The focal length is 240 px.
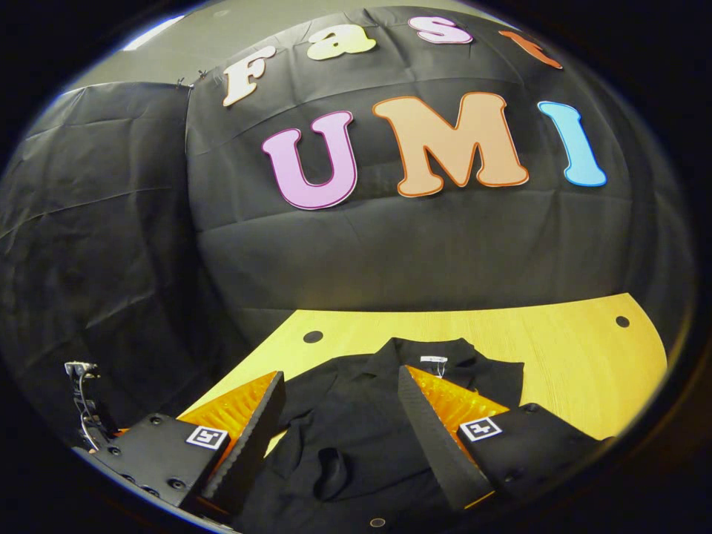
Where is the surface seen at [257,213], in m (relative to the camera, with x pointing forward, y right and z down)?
(0.789, -0.335, -0.221)

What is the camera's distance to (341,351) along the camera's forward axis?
0.577 metres

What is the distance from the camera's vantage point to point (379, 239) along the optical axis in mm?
694

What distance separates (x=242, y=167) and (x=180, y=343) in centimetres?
83.3

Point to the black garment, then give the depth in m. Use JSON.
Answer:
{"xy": [374, 414], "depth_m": 0.334}

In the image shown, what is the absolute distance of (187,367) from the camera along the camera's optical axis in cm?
78.5

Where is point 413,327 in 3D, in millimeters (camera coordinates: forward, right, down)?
(617, 155, 176)

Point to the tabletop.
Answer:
[575, 355]

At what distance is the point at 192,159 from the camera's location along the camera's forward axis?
79.4cm

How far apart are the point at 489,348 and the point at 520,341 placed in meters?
0.081

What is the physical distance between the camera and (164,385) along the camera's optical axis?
2.130 feet

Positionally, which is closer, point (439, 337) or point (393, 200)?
point (439, 337)

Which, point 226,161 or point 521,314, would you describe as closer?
point 521,314

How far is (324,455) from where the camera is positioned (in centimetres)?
25.5

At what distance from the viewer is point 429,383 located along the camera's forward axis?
0.381ft

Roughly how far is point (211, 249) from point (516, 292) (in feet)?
3.782

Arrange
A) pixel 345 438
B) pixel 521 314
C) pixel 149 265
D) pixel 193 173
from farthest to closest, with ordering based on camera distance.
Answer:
pixel 193 173
pixel 149 265
pixel 521 314
pixel 345 438

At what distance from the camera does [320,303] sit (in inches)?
32.91

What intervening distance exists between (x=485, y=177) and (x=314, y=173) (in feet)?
1.571
